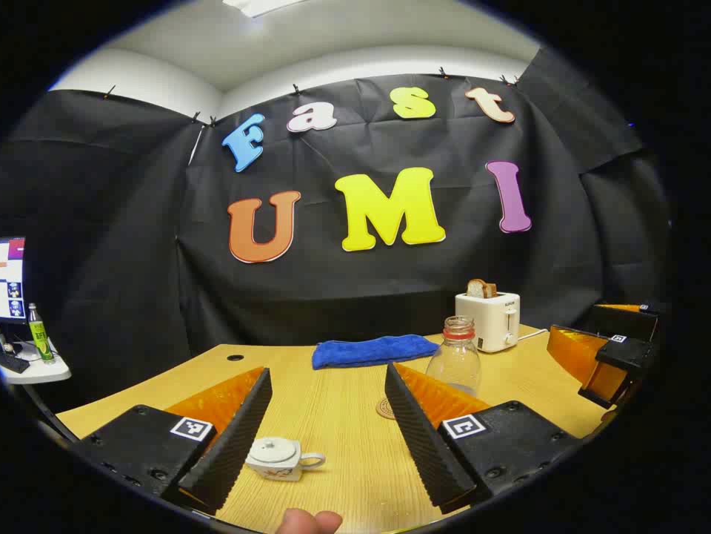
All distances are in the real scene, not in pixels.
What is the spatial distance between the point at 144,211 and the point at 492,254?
130.1 centimetres

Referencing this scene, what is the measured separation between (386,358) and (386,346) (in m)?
0.06

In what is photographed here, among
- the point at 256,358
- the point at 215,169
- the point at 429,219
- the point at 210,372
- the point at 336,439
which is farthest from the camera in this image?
the point at 215,169

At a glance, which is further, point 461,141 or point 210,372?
point 461,141

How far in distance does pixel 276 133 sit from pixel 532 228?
1136mm

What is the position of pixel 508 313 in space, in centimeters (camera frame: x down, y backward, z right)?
(12.0, -45.6, 36.2)

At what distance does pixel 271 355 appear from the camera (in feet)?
1.95

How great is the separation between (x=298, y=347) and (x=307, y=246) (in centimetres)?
36.8

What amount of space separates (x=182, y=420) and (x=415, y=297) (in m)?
0.68

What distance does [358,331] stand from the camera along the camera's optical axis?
69.8cm

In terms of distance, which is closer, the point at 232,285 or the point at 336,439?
the point at 336,439

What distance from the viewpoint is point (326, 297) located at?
701 millimetres

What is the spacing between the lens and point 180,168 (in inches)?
32.15

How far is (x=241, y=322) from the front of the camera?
739 millimetres

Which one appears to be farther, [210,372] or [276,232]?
[276,232]

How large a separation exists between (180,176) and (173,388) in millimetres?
1047

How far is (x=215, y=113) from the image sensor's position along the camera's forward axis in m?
0.99

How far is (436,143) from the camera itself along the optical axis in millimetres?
730

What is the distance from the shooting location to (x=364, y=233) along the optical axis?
0.73 metres

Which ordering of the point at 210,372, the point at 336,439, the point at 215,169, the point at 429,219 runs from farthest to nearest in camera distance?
the point at 215,169 → the point at 429,219 → the point at 210,372 → the point at 336,439

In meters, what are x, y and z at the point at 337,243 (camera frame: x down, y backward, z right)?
(-0.084, -0.737, -0.057)

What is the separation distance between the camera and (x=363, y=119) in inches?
31.60

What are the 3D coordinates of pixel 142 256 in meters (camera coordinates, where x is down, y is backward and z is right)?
(-0.050, -0.607, -0.791)
